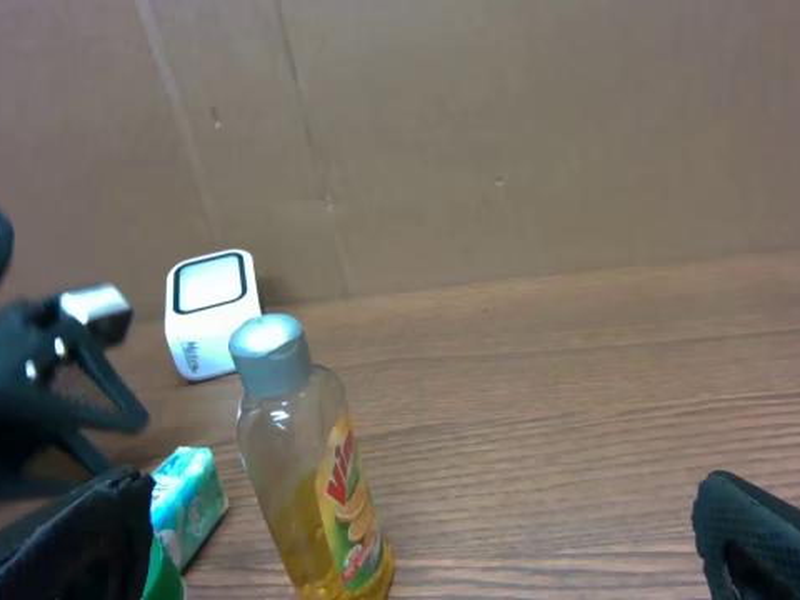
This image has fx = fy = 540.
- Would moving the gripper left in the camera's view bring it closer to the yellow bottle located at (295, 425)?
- yes
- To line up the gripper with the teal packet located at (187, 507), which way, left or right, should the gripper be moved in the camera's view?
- left
